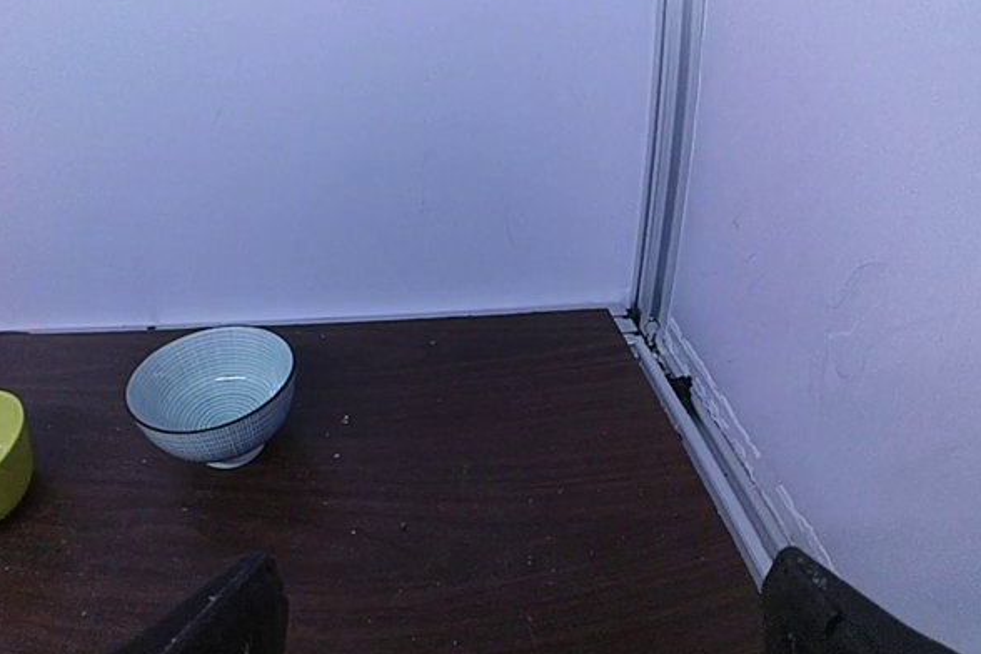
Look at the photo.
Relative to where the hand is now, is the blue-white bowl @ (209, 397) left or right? left
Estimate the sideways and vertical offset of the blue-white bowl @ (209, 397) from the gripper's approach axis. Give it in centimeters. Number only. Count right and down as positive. [-20, 11]
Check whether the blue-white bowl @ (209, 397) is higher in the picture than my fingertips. yes
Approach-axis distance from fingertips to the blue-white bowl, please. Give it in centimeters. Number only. 22
